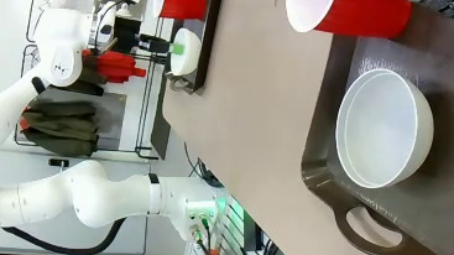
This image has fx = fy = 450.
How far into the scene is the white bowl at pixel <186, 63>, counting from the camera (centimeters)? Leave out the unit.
102.5
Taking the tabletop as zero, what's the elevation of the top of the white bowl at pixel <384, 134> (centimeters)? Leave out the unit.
5.7
